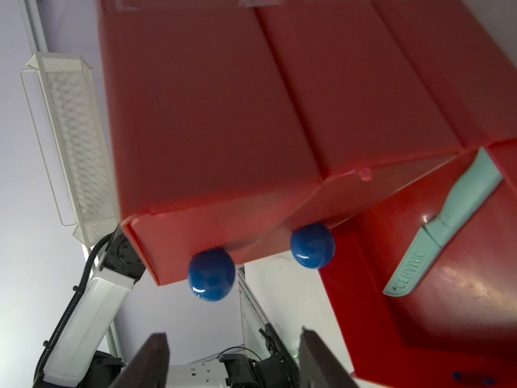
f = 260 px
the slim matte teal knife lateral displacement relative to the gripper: Right 6.3in.
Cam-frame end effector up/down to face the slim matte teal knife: Up.
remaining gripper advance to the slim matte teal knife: 3.6in.
